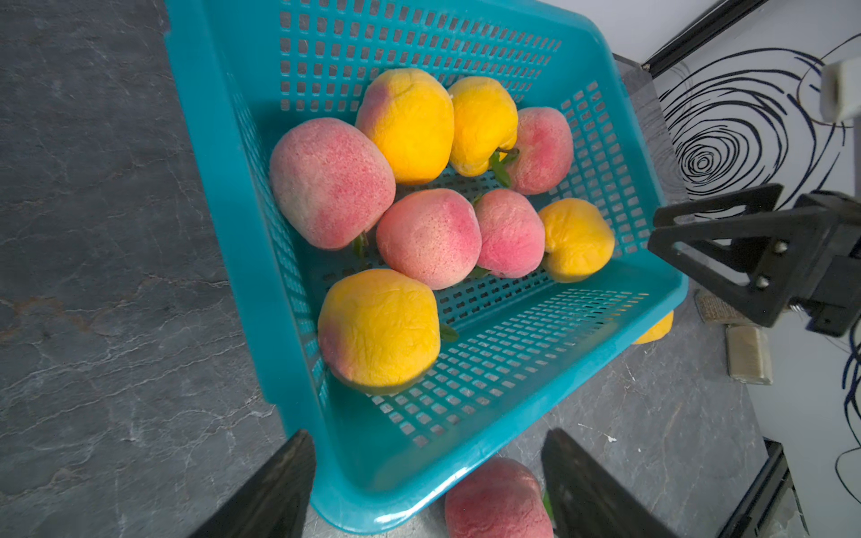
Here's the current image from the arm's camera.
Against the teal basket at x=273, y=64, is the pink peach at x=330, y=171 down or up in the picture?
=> down
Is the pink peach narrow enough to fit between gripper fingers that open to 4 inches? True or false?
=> true
